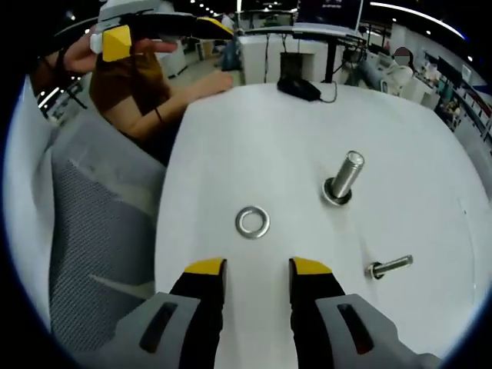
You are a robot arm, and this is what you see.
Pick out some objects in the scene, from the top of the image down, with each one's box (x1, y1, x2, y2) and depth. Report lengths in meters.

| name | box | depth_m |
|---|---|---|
| black computer mouse | [277, 78, 321, 101] | 0.303 |
| silver metal bolt | [323, 151, 364, 206] | 0.153 |
| silver metal washer | [235, 206, 270, 239] | 0.160 |

